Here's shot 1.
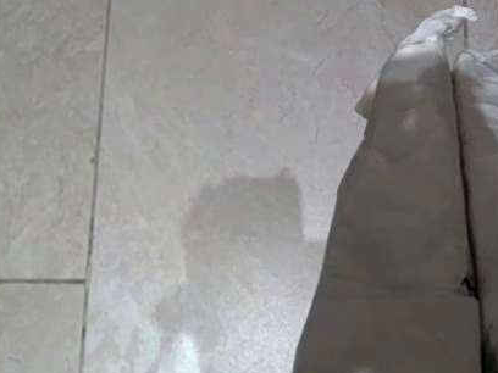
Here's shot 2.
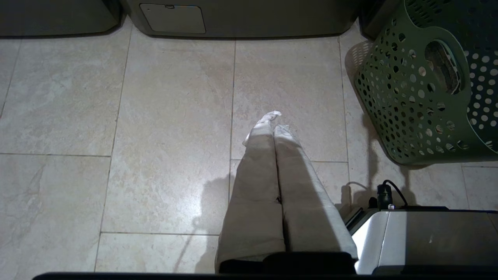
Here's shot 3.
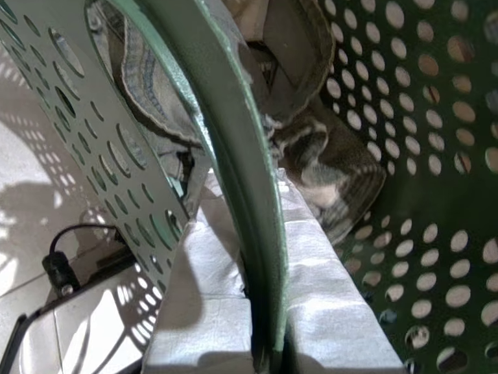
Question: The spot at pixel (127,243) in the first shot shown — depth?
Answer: About 28.1 inches

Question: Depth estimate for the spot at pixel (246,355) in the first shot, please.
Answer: About 27.0 inches

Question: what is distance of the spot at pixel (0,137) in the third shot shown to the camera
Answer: About 25.6 inches

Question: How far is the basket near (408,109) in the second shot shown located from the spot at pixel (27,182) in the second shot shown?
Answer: About 38.0 inches

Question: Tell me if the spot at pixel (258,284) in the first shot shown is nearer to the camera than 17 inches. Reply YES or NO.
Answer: NO

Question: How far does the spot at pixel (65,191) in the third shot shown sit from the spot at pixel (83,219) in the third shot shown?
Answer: About 2.2 inches

